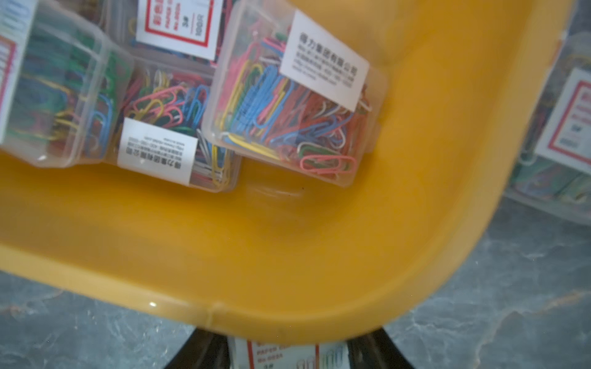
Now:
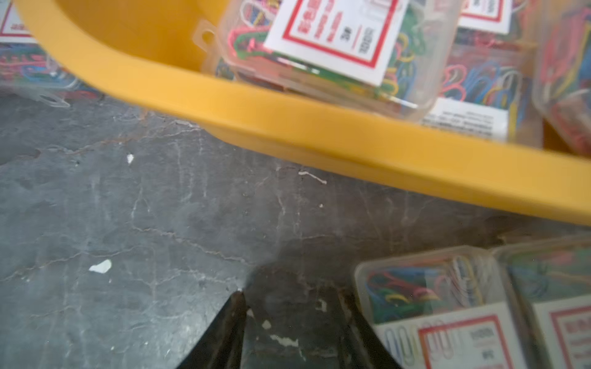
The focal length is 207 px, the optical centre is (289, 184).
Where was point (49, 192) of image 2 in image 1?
out of view
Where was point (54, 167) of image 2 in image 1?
out of view
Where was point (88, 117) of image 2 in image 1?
out of view
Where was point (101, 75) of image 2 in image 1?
out of view
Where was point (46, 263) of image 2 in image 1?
out of view
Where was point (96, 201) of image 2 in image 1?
out of view
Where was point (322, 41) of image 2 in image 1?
out of view
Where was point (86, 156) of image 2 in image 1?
out of view
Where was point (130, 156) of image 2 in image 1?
out of view
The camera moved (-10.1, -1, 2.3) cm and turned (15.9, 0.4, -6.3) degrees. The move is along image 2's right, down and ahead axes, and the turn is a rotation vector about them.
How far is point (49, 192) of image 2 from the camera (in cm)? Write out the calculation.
Match in image 1: out of view, so can't triangulate
Estimated depth ≈ 11.4 cm
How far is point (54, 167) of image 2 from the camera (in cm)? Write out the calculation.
Match in image 1: out of view, so can't triangulate
Estimated depth ≈ 11.6 cm
